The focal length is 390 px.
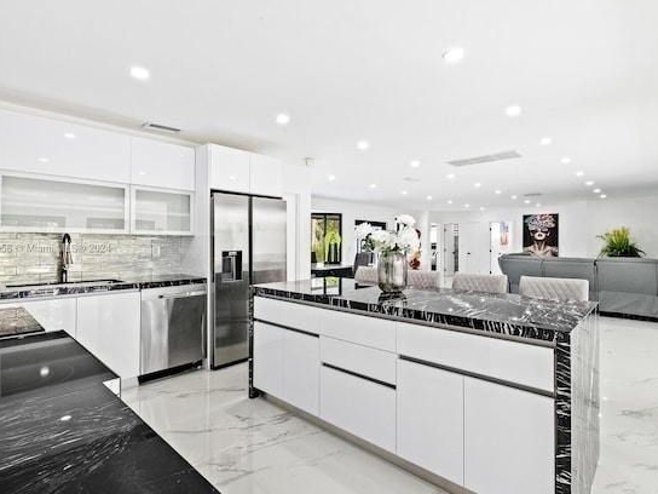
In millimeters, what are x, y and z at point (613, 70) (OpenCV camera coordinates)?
(2011, -1241, 2679)

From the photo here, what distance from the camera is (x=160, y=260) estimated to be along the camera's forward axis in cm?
432

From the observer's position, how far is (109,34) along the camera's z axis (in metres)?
2.34

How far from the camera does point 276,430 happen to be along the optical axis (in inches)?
105

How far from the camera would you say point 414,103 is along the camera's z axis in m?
3.36

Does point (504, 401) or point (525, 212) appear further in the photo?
point (525, 212)

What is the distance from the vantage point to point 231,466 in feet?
7.43

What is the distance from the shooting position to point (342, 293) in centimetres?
267

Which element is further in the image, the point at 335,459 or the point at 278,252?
the point at 278,252

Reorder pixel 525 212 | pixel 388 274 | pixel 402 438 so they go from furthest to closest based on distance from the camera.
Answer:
pixel 525 212
pixel 388 274
pixel 402 438

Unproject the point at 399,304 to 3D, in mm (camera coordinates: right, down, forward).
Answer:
(404, 327, 2198)

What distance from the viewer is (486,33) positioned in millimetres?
2232

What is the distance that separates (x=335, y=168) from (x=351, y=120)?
235 cm

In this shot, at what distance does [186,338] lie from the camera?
12.8 feet

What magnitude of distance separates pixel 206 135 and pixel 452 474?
3.89m

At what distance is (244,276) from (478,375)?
116 inches

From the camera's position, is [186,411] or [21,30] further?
[186,411]

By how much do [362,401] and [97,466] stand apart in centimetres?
184

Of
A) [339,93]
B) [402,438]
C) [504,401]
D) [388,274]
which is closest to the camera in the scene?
[504,401]

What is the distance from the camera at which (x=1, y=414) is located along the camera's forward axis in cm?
87

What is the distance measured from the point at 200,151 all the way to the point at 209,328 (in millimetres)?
1839

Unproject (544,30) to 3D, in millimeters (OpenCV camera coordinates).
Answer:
(1236, -1234, 2189)

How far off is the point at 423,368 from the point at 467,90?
2.23 m
